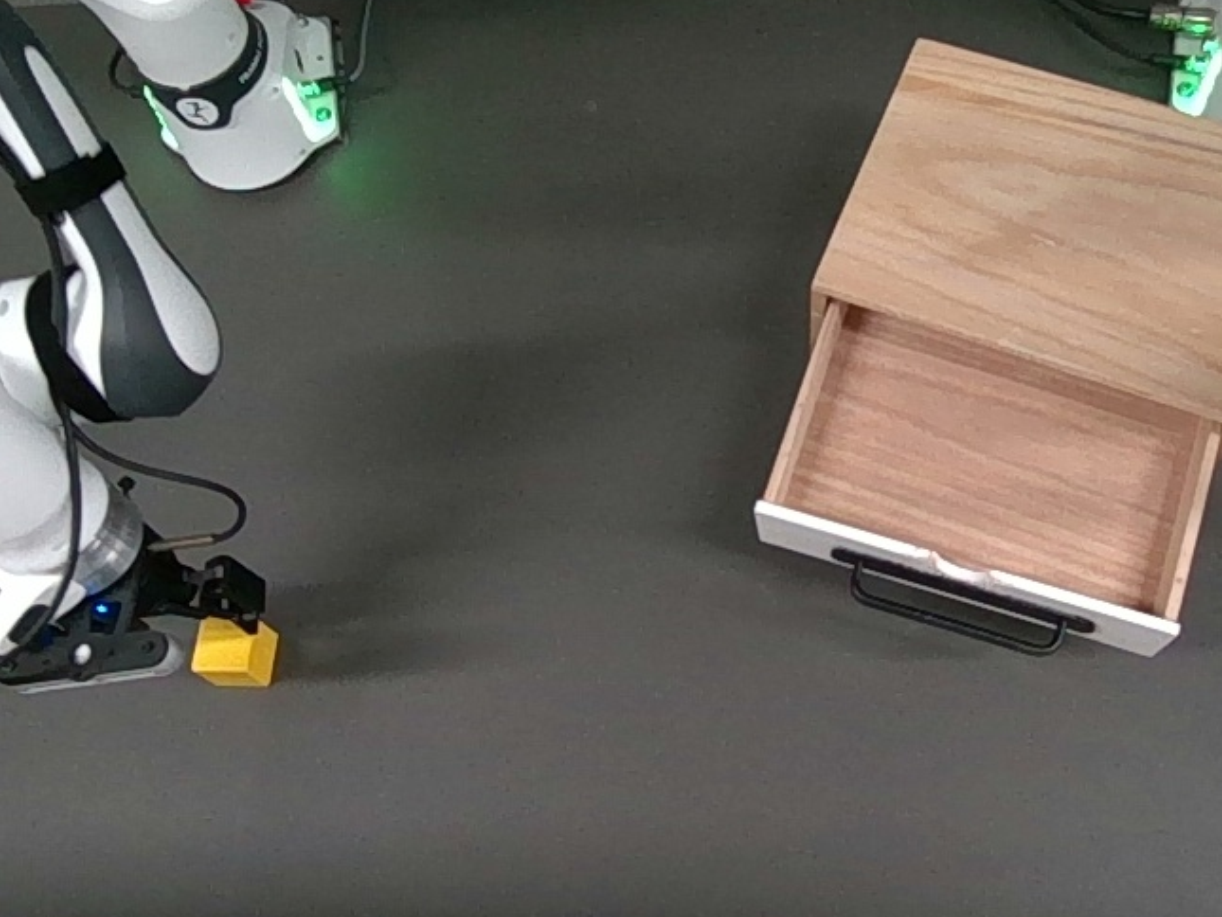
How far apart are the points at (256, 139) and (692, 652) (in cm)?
67.2
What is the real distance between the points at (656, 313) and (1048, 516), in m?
0.438
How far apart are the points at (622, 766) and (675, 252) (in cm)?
50.2
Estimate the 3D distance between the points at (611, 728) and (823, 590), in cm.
22.1
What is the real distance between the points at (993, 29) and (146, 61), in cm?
83.1
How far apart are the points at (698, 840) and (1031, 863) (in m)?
0.272
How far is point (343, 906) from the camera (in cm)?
101.4
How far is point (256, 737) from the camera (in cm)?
106.0
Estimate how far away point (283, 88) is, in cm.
120.4
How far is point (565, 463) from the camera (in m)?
1.148
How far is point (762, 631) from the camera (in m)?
1.084
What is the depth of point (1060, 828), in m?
1.012
